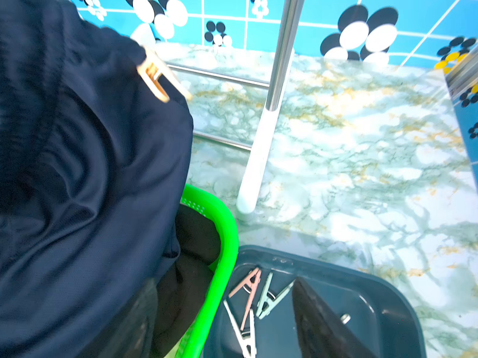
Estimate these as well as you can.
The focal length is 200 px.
- How much should the hand move up or down, in its own frame, to line up with the tan clothespin seen at (150, 70)?
(A) 8.6cm up
(B) 8.6cm down
- A
- How much should the hand move up or down, in its own frame, to line up with the dark teal tray seen at (386, 295)?
(A) 16.7cm up
(B) 16.7cm down
- B
- How much should the hand move up or down, in its own frame, to line up with the pink clothespin seen at (252, 296)?
(A) 19.4cm up
(B) 19.4cm down
- B
- How far is the tan clothespin seen at (150, 70) in front of your fingers, counting only the direction they point?
(A) 3.0cm
(B) 12.5cm
(C) 25.7cm
(D) 6.1cm
- B
- How far forward of the tool tip is the pink clothespin seen at (252, 296), along the tool axis?
(A) 20.1cm
(B) 12.8cm
- B
- Exercise: find the lateral displacement from the fingertips to the pink clothespin seen at (252, 296).
(A) 4.9cm to the left
(B) 4.9cm to the right
- B
